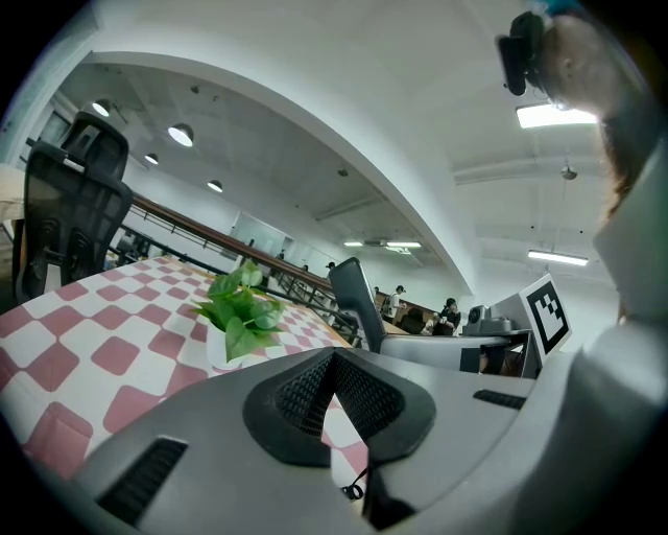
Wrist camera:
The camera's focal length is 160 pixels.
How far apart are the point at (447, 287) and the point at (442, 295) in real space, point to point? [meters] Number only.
0.26
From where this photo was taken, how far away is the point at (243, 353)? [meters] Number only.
0.20
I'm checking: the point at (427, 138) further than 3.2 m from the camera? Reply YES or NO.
NO.
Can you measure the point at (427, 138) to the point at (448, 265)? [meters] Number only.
2.16
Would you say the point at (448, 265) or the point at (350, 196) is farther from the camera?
point at (350, 196)
